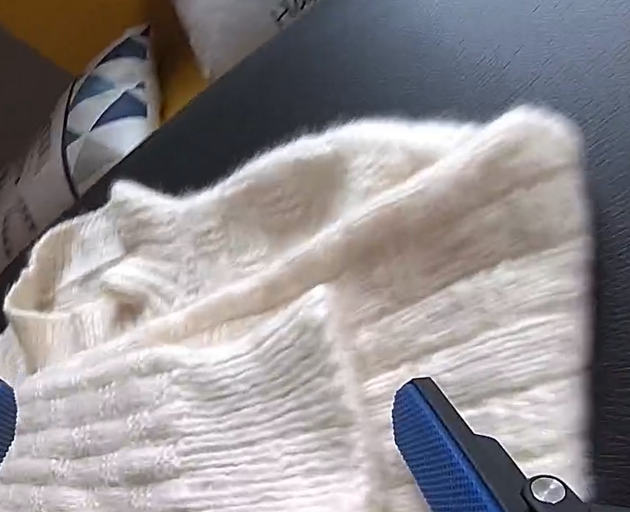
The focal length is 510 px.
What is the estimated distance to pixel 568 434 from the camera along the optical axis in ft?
0.366

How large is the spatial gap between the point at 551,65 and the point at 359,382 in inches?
4.63

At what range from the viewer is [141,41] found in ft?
2.281

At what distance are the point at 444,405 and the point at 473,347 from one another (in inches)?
1.30

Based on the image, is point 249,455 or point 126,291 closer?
point 249,455

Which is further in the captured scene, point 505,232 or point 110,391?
point 110,391

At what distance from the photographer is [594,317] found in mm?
118

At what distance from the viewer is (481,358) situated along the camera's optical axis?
5.16 inches

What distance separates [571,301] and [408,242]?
0.050 meters

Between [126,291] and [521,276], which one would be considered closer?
[521,276]

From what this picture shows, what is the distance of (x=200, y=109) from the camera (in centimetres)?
27.8

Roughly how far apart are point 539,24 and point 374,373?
5.09 inches

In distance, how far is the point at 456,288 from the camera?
0.463 feet

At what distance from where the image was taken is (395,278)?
0.492 ft

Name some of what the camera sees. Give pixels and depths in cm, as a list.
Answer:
- cream knitted sweater (285, 402): 14.9 cm

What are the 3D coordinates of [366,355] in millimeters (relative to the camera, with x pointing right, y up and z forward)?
(16, -30, 151)

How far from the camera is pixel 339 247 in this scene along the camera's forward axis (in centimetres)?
15.6

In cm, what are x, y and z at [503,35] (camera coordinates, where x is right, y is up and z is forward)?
(7.1, 7.6, 16.2)
